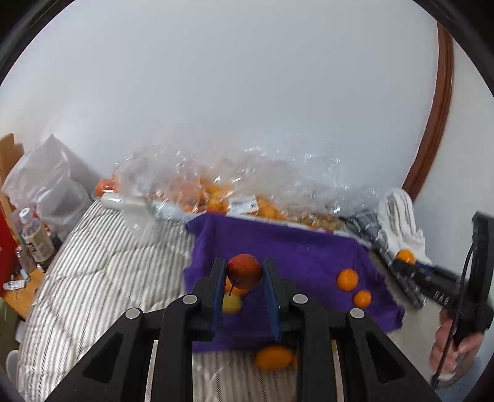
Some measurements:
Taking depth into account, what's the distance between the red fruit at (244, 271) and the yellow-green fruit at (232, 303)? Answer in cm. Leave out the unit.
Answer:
11.0
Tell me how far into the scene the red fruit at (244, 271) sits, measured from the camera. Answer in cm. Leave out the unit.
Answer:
11.6
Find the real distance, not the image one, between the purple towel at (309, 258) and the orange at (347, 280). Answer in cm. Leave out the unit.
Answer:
8.5
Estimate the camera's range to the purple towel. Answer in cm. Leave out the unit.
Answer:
33.6
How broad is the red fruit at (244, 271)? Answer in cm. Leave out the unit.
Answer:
2.2
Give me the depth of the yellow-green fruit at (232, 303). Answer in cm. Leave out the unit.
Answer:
20.2
